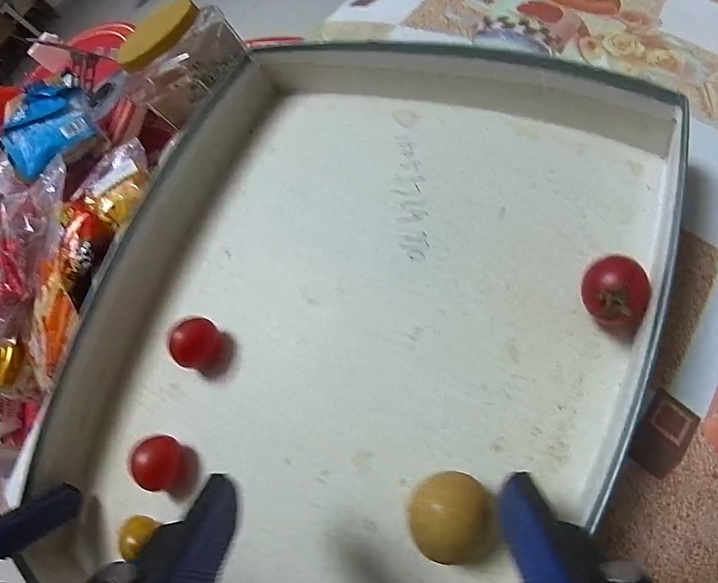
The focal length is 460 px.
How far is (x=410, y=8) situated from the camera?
0.247 m

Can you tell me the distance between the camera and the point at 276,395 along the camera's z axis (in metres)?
0.169

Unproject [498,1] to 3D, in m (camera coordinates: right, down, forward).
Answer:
(0.080, -0.178, 0.227)

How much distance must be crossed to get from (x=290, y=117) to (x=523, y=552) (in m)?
0.222

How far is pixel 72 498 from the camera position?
16.9 cm

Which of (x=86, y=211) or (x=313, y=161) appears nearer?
(x=313, y=161)

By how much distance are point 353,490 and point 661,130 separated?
0.181 meters

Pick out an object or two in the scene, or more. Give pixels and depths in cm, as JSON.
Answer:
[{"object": "tray", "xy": [453, 152], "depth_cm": 18.6}, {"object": "tan fruit", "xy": [449, 518], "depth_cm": 11.5}]

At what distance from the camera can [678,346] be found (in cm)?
13.0

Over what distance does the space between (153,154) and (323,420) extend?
0.575 meters

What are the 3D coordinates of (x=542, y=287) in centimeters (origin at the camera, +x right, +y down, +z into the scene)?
(6.3, -0.3, 15.1)

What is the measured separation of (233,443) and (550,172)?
164 millimetres

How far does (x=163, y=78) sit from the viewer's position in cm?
43.6

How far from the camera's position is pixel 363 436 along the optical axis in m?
0.151

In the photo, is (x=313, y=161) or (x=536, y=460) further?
(x=313, y=161)

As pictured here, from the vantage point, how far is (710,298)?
0.428 feet

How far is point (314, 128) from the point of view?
0.724ft

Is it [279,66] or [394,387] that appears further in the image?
[279,66]
